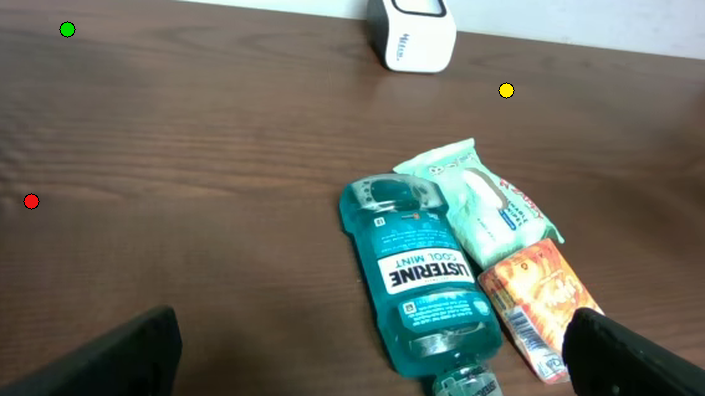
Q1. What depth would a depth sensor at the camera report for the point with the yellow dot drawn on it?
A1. approximately 50.9 cm

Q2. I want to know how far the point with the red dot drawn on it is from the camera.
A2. approximately 26.3 cm

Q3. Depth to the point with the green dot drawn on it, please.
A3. approximately 41.4 cm

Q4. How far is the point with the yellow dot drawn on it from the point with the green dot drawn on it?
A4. approximately 49.8 cm

